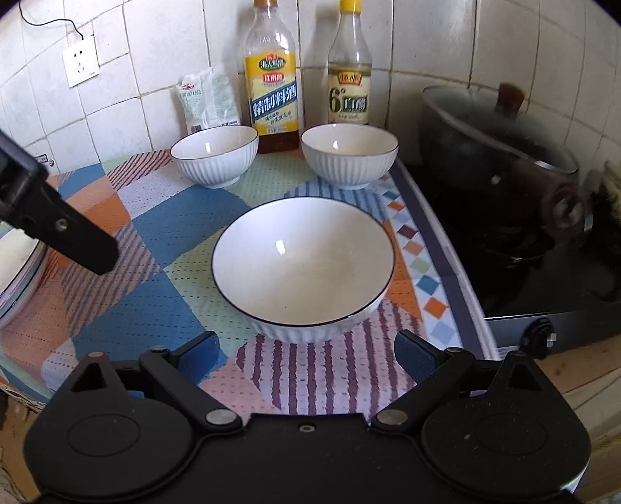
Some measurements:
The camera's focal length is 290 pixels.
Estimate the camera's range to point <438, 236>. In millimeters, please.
~277 millimeters.
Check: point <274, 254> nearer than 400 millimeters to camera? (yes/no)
Yes.
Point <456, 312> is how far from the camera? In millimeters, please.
~212 millimeters.
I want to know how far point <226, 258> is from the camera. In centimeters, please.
~19.1 centimeters.
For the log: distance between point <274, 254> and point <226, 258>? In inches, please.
~1.7 inches.
